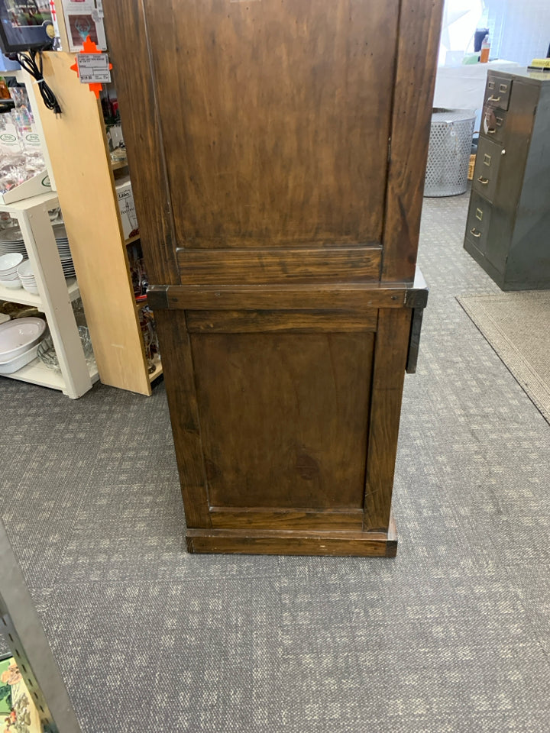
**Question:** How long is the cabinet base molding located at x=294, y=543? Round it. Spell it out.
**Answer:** Sixty-one centimetres.

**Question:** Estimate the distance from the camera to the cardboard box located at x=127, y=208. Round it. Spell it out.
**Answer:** Two hundred seventy-four centimetres.

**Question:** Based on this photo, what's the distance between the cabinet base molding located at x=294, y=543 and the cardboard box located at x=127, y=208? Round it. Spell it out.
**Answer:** One hundred twenty-seven centimetres.

